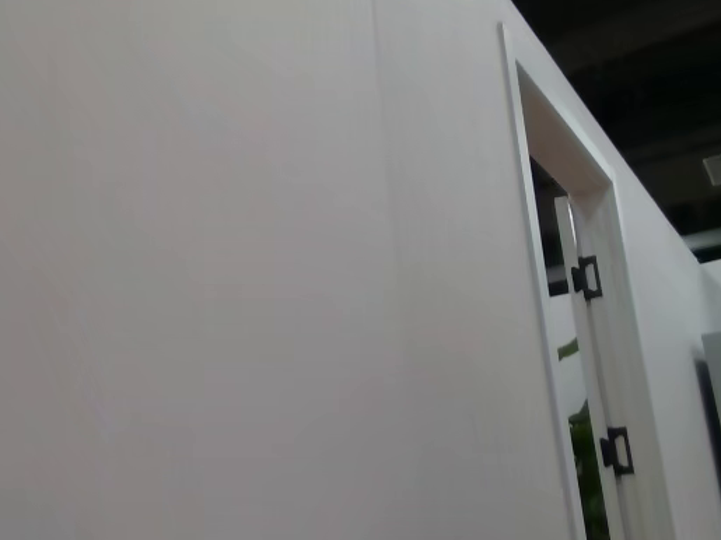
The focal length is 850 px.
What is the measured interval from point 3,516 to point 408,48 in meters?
0.936

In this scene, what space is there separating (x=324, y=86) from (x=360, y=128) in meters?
0.083

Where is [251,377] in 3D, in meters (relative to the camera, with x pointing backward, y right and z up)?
(-0.749, -0.096, -0.094)

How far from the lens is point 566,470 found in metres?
1.448

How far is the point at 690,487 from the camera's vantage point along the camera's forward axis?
2.454 meters

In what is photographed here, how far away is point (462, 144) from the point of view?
1389 mm

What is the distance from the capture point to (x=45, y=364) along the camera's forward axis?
0.559 m

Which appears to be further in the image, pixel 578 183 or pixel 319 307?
pixel 578 183

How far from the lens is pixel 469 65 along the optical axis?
151.4 cm

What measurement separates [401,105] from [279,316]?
491mm

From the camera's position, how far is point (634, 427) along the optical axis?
2.239 meters

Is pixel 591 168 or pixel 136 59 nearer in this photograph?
pixel 136 59

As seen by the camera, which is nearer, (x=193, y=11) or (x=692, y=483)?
(x=193, y=11)

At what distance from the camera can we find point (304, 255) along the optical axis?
875 mm

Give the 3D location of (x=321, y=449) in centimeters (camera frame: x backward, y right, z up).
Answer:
(-82.0, -3.8, -17.4)

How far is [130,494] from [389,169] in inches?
24.52

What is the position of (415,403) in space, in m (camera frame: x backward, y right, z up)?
(-1.022, 0.066, -0.161)

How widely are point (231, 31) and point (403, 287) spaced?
0.383 meters

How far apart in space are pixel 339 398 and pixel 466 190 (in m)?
0.585

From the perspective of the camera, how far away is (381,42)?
1.183m

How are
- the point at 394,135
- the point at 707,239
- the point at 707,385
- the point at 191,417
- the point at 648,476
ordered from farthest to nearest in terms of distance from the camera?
the point at 707,239 > the point at 707,385 > the point at 648,476 > the point at 394,135 > the point at 191,417

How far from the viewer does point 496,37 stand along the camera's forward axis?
1688mm

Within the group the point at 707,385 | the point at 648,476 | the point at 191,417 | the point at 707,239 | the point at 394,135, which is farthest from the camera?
the point at 707,239
